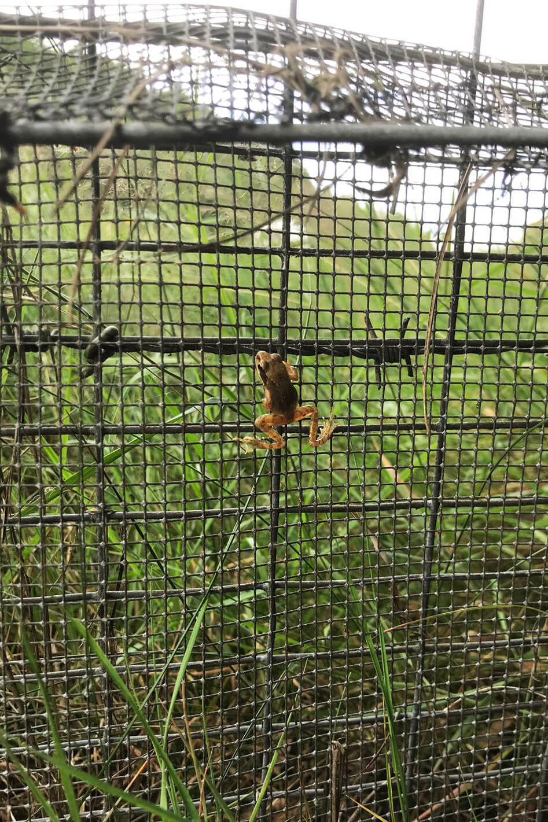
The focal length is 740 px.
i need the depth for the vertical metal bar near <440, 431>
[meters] 0.415 meters
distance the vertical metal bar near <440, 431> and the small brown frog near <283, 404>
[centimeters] 9.0 centimeters
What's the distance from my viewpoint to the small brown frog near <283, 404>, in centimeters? 40.6 centimeters
